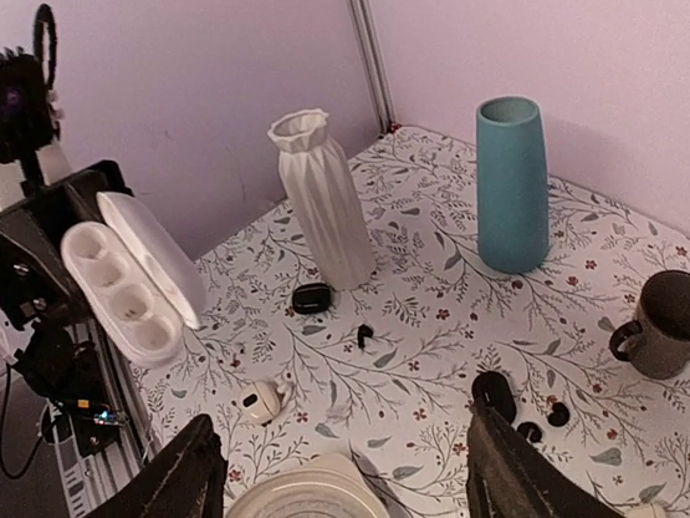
Along the approach direction, how far must the gripper still advance to reach the lid @ <153, 247>? Round it.
6 centimetres in the pointing direction.
Current distance from fingertips to the ribbed white vase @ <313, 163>? Round it.
I estimate 38 centimetres.
Where does the lid @ <153, 247> sit laterally compared with the fingertips? Round it.
Around 7 centimetres left.
